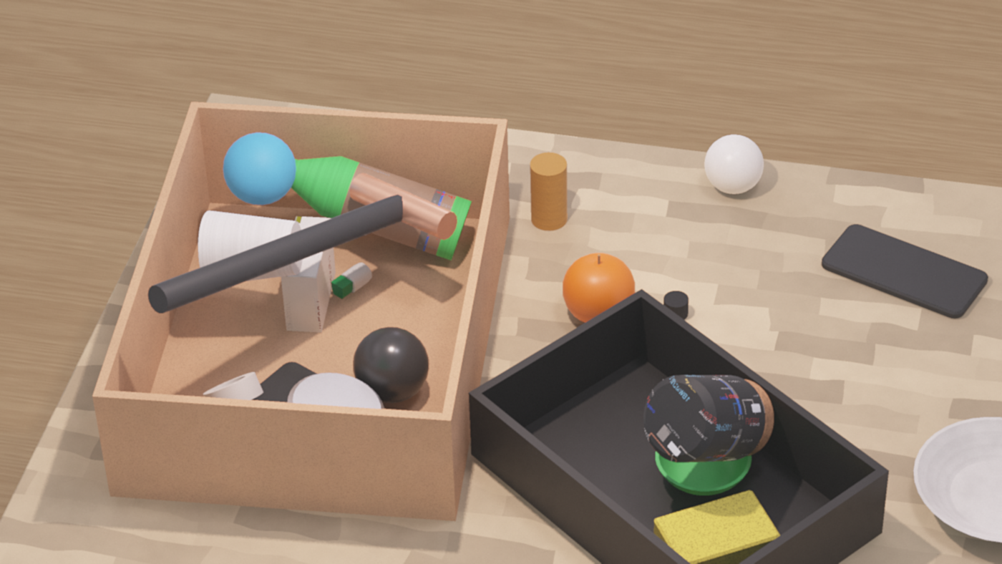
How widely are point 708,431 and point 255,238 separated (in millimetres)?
455

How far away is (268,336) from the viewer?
2384 mm

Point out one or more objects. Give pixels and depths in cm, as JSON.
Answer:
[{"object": "plug", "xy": [351, 280], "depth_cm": 241.4}, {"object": "sponge", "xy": [718, 530], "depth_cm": 215.3}]

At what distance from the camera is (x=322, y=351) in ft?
7.766

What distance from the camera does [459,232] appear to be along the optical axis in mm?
2417

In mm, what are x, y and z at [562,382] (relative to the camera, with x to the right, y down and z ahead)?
(54, 88, 2293)

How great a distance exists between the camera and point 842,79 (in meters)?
3.861

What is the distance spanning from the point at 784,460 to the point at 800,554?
14.8 centimetres

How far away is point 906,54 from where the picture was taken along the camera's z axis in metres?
3.903

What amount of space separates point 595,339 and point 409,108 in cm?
158.3

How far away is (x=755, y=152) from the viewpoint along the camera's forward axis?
2496 mm

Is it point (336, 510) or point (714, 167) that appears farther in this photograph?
point (714, 167)

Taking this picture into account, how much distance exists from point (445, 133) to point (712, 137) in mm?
1376

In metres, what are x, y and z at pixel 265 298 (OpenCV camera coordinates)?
(-0.219, 0.015, 2.423)

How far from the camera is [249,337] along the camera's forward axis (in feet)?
7.820

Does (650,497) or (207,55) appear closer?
(650,497)

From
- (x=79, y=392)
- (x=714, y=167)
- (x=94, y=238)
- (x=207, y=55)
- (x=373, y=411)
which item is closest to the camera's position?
(x=373, y=411)

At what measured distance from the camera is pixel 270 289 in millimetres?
2432
